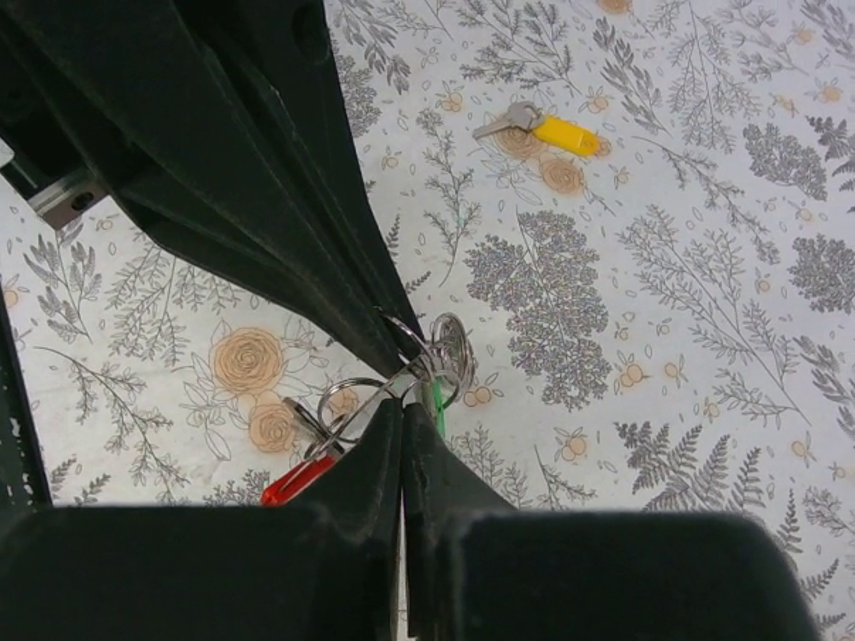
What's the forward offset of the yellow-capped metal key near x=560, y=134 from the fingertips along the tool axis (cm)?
27.2

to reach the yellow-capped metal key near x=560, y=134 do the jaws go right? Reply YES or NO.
YES

